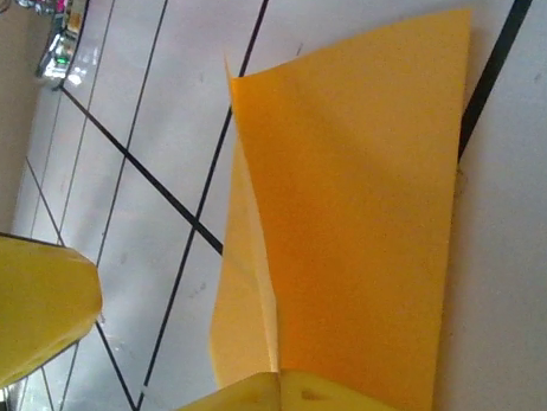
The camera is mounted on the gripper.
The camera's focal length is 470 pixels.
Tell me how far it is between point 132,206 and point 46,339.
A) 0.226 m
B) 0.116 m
B
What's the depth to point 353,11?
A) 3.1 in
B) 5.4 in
B
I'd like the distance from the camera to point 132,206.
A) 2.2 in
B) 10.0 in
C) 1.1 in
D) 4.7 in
B
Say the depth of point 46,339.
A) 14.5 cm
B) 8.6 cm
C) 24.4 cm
A
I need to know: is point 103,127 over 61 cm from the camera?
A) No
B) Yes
A
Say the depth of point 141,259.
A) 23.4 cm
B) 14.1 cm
A
